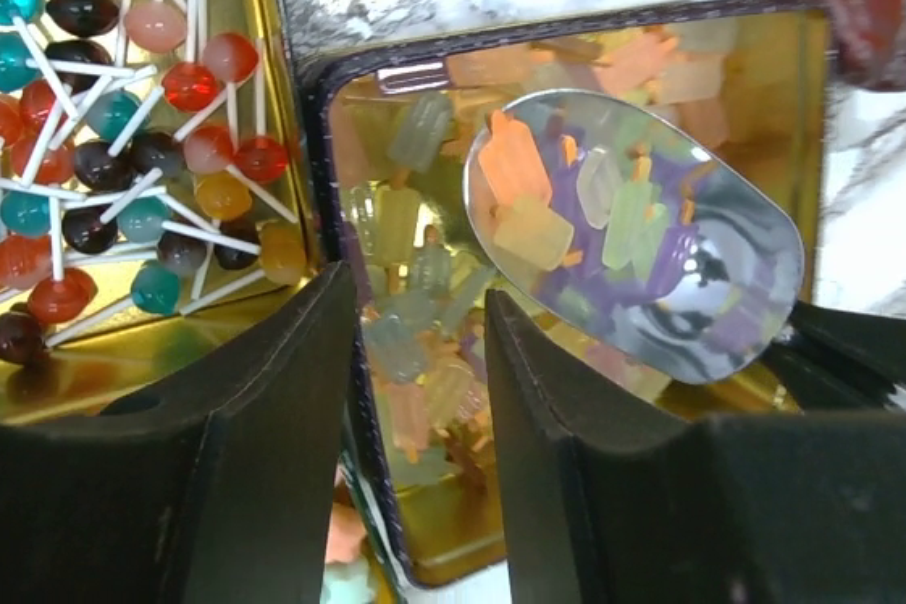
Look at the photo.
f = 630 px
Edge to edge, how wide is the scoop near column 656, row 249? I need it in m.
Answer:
0.06 metres
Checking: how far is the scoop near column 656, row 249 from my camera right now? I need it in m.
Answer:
0.18 metres
